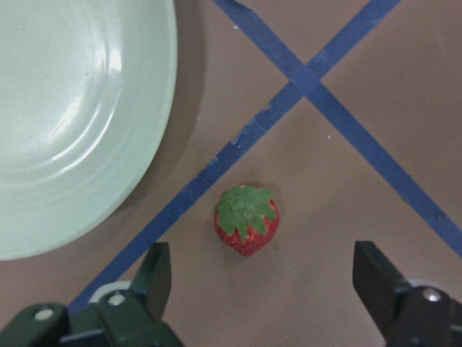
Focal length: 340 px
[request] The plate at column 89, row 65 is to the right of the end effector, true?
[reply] No
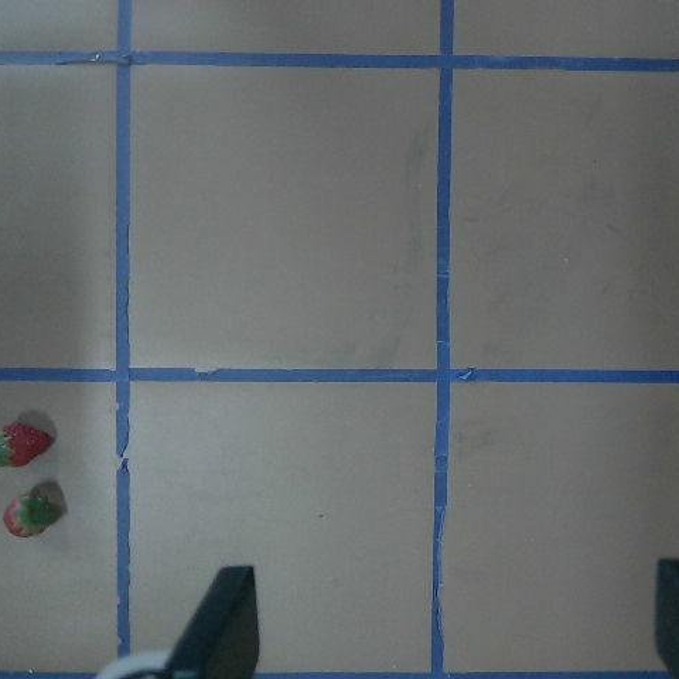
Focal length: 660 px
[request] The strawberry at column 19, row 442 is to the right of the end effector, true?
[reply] No
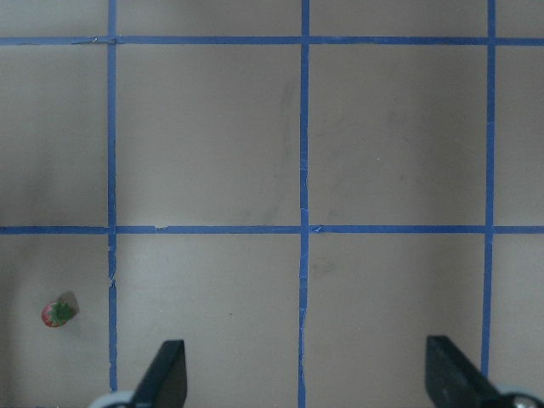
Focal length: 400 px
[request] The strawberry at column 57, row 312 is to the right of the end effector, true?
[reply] No
